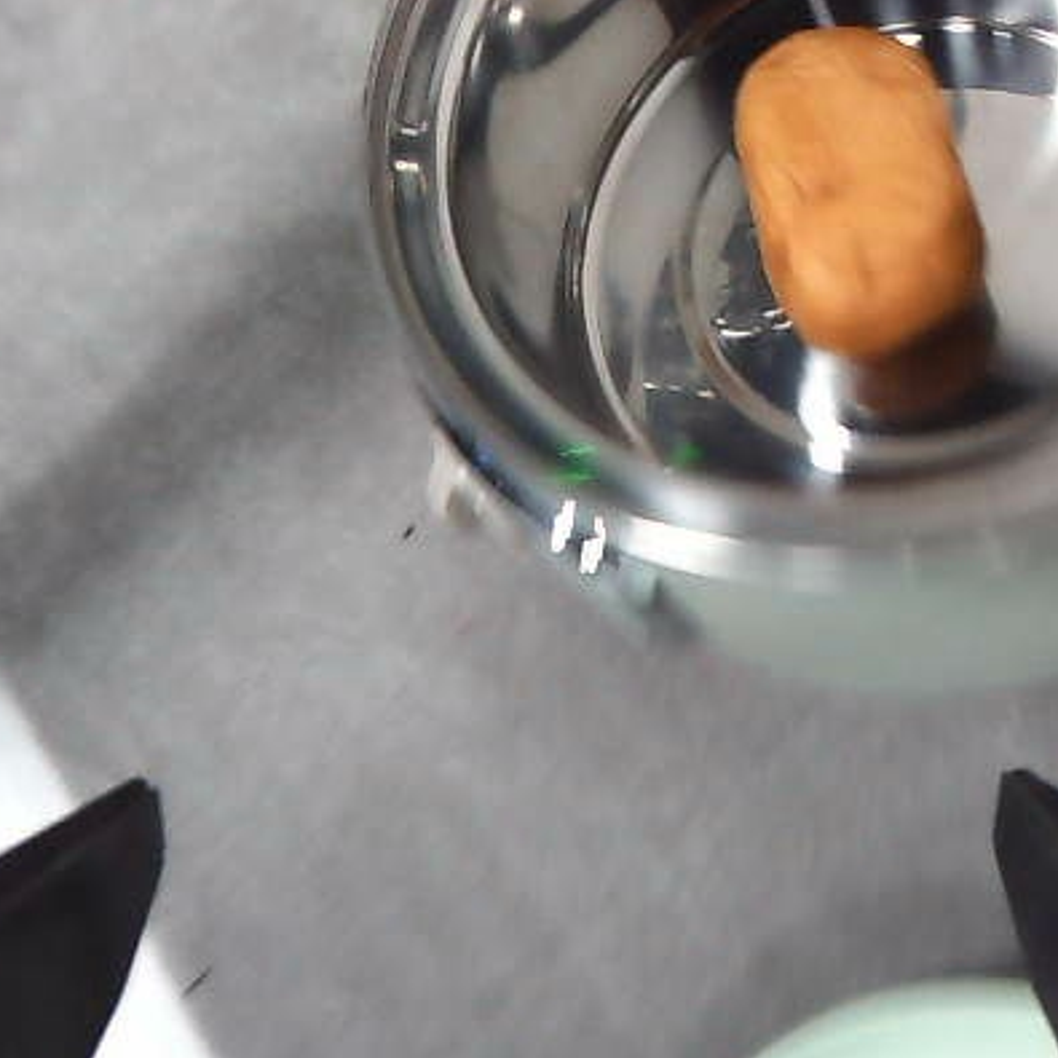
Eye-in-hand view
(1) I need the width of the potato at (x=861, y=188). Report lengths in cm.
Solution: 4.8 cm.
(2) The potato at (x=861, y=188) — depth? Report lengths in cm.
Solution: 28.0 cm.
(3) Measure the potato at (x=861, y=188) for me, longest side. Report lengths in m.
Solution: 0.084 m.
